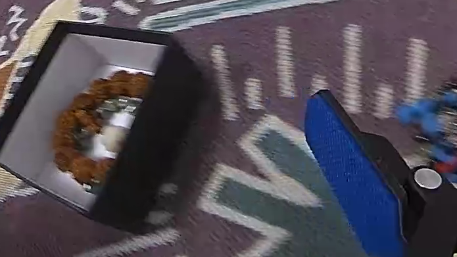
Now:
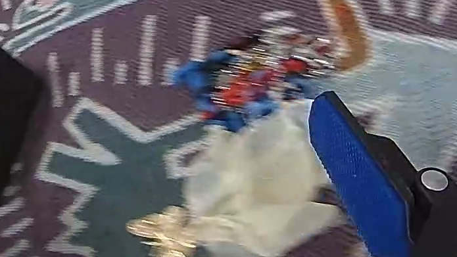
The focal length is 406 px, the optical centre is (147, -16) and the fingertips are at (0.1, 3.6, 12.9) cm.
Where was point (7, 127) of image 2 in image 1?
[159, 136]
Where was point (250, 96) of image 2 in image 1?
out of view
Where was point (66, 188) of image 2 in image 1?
[244, 227]
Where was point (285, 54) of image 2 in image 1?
out of view
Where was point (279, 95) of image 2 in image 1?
out of view
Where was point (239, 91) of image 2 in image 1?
out of view
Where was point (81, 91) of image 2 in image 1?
[264, 105]
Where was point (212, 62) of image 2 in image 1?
[445, 103]
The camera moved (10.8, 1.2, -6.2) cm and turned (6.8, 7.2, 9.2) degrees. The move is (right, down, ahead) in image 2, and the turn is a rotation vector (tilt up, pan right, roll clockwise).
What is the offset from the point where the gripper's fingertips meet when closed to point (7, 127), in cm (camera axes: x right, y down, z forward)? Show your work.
Same point in image 1: (159, 136)
Lens distortion: too large to triangulate
Estimated depth ≈ 28.4 cm
Right of the camera ≈ -10.7 cm
Down from the camera ≈ 11.0 cm
Offset = (right, down, depth) - fingertips = (-10.7, 11.0, 28.4) - (0.1, 3.6, 12.9) = (-10.8, 7.4, 15.5) cm
Between the fingers? no
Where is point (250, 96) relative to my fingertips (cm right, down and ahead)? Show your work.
Same point in image 1: out of view, so can't triangulate
Estimated depth ≈ 20.2 cm
Right of the camera ≈ 5.4 cm
Down from the camera ≈ 5.9 cm
Offset = (right, down, depth) - fingertips = (5.4, 5.9, 20.2) - (0.1, 3.6, 12.9) = (5.3, 2.3, 7.3) cm
Between the fingers? no
